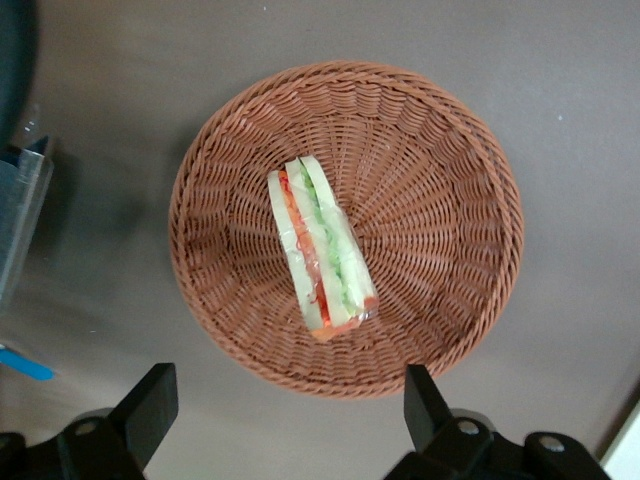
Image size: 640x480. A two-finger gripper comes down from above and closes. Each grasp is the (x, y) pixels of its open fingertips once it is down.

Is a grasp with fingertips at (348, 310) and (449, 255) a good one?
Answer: No

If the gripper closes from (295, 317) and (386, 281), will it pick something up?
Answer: Yes

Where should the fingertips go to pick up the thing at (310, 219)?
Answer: [[283, 300], [384, 271]]

